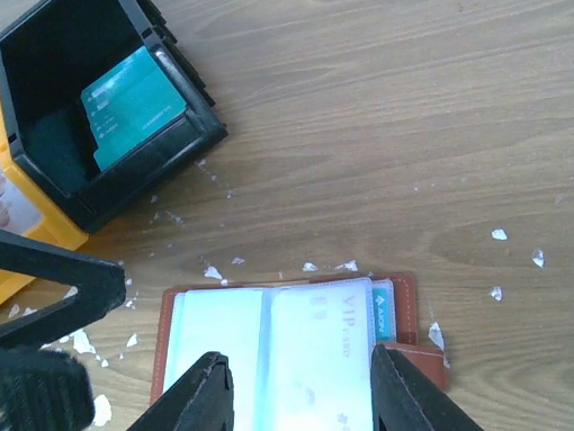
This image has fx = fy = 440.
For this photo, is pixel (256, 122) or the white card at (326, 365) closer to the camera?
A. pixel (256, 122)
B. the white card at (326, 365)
B. the white card at (326, 365)

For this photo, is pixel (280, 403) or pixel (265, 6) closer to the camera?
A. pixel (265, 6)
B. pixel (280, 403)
B. pixel (280, 403)

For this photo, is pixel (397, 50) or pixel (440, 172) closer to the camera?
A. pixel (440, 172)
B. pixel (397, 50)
A. pixel (440, 172)

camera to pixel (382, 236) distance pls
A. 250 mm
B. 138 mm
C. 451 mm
A. 250 mm

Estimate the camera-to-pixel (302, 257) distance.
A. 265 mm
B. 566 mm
A. 265 mm

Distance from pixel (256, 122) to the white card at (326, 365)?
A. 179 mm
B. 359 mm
A. 179 mm

